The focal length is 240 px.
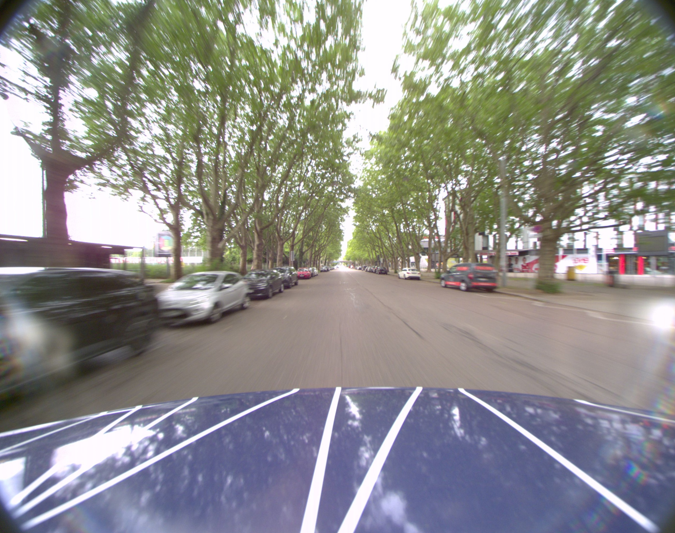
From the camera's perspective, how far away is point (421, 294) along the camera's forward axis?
43.3ft

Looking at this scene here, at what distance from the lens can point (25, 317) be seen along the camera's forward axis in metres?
3.25

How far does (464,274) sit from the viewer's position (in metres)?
14.6

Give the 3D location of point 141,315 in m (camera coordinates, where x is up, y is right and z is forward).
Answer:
(-0.92, -3.67, 4.50)

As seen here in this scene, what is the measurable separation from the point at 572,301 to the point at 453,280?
5.79 meters

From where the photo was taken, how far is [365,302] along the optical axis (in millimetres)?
10688

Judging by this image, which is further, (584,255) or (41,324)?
(584,255)

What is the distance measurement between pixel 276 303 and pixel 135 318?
696cm

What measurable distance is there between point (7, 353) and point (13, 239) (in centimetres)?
2056

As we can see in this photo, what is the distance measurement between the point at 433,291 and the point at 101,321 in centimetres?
1500

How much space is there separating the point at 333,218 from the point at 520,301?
38.8 metres

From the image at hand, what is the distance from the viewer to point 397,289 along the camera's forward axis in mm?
15891

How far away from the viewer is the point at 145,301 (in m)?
4.73

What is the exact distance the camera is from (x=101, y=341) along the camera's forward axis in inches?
145

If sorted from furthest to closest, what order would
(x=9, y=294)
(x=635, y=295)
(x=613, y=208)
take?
(x=613, y=208), (x=635, y=295), (x=9, y=294)

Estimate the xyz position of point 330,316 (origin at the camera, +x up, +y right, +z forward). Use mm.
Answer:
(-1684, -246, 7997)

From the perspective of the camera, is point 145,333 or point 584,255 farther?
point 584,255

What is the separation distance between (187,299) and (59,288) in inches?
130

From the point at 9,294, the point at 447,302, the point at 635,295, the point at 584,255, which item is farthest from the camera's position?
the point at 584,255

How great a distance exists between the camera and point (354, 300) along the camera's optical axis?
11340 millimetres

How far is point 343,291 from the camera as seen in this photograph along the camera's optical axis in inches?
594

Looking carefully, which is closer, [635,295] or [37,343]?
[37,343]

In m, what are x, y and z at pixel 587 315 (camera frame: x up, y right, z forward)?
(-1.72, 8.82, 8.35)
